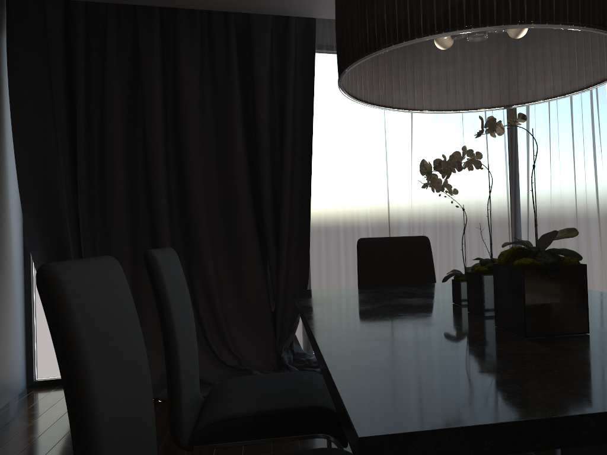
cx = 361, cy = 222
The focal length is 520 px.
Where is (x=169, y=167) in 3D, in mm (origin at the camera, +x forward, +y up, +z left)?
(3670, 387, 1344)

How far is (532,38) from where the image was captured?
1.18 m

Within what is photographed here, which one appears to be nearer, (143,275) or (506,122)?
(143,275)

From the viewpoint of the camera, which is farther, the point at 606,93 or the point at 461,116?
the point at 606,93

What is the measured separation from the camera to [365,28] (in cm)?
124

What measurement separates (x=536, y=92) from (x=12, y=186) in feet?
11.0

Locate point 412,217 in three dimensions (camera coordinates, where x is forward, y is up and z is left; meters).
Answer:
(4.33, 0.04, -0.43)

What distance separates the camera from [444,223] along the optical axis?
4370 mm

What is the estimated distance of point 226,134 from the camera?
3723mm

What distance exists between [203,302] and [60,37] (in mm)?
1994

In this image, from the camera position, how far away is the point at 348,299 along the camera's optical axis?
183 centimetres

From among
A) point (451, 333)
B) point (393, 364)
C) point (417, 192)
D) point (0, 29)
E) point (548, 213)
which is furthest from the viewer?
point (548, 213)

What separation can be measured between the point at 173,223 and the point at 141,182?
35 cm

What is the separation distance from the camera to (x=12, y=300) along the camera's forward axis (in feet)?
11.0

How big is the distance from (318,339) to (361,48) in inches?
27.3

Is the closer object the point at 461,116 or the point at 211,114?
the point at 211,114

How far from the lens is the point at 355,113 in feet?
13.7

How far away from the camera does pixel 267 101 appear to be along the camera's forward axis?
3.78 metres

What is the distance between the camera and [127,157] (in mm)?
3524

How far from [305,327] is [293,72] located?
2.76m

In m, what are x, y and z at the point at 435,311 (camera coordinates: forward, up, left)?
(1.50, -0.26, -0.22)

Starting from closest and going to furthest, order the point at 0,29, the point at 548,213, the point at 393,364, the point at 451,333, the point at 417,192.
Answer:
the point at 393,364, the point at 451,333, the point at 0,29, the point at 417,192, the point at 548,213

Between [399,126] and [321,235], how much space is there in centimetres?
112
